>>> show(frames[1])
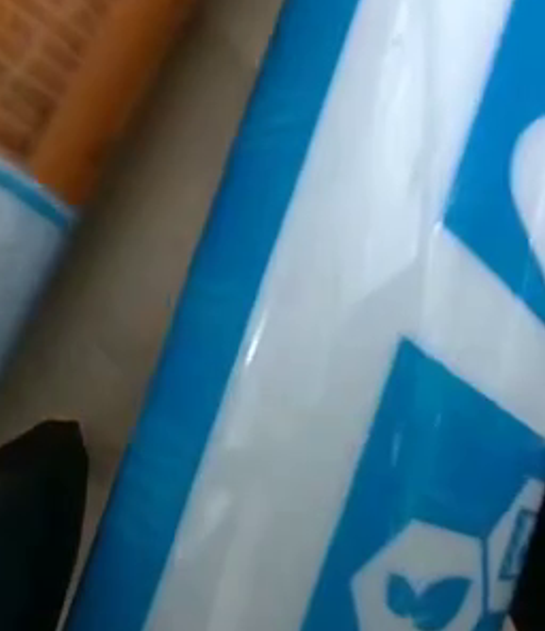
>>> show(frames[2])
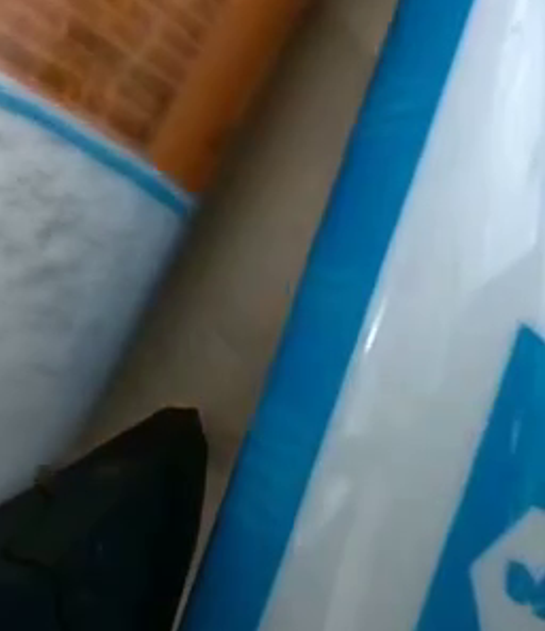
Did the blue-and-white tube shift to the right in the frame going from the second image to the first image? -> no
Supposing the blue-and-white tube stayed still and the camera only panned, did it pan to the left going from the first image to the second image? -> yes
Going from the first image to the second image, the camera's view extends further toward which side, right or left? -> left
